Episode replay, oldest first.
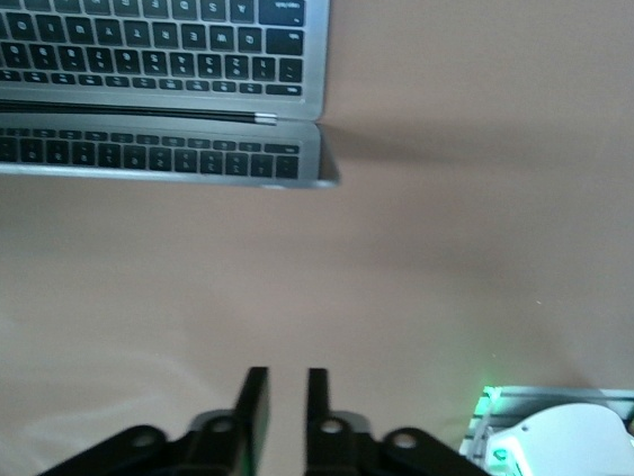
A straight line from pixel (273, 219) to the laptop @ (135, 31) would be 171 millimeters long.
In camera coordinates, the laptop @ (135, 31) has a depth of 291 millimeters.
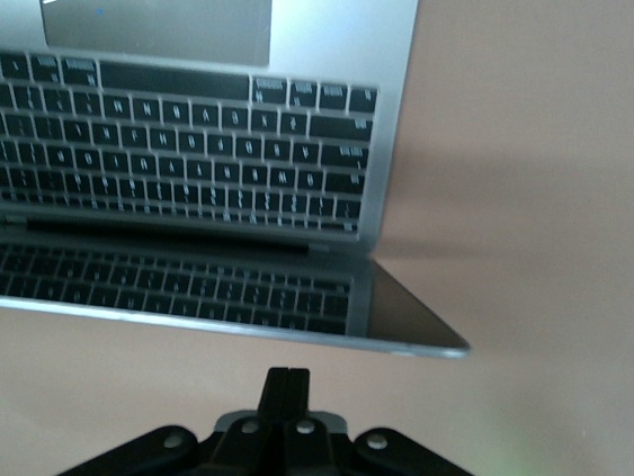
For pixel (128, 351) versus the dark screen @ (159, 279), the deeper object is pixel (128, 351).
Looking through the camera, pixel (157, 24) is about 257 millimeters away.
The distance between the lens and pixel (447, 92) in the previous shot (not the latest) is 325 millimeters.
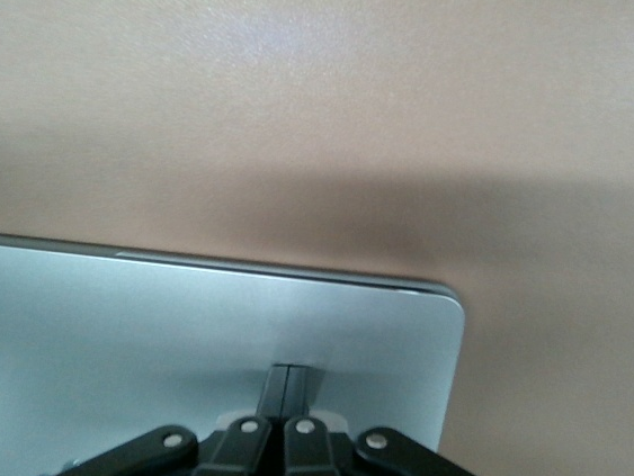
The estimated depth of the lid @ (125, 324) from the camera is 162 millimeters.
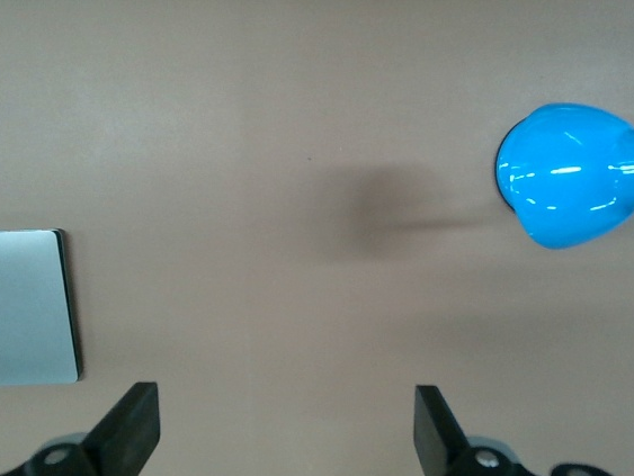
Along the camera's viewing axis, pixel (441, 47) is 538 millimeters out.
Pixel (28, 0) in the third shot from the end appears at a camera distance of 255 millimeters.
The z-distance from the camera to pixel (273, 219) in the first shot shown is 375 millimeters.
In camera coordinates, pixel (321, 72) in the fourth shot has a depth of 543 millimeters.
